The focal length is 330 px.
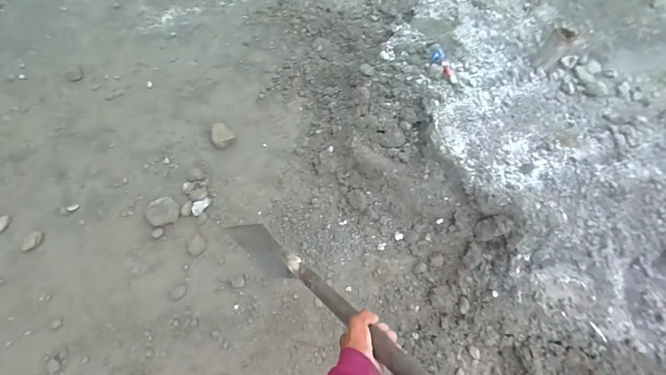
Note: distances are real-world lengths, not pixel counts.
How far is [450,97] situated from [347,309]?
43.49 inches

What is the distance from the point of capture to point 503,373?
1.19 metres

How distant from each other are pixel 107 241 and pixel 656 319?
210.2 centimetres

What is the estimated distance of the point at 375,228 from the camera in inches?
53.37

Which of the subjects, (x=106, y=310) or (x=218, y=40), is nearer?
(x=106, y=310)

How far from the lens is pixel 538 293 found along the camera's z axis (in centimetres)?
124.3

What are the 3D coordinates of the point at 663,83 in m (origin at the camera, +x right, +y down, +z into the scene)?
(1.794, -0.568, 1.795)

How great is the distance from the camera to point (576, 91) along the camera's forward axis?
63.51 inches

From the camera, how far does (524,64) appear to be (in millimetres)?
1596

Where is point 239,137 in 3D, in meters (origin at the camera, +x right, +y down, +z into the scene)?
(-0.423, -0.226, 1.487)

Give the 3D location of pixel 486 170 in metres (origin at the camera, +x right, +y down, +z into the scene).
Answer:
(0.568, -0.061, 1.220)

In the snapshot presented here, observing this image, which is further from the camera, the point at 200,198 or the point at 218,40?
the point at 218,40

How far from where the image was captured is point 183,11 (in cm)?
184.4

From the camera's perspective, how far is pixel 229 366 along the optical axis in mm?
1161

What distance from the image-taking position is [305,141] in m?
1.53

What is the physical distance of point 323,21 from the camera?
1.79m

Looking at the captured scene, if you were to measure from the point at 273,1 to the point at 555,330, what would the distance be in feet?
6.80

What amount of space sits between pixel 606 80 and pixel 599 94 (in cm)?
15.7

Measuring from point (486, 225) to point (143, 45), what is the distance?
6.223ft

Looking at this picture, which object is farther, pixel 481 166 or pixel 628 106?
pixel 628 106

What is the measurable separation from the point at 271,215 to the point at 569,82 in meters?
1.59
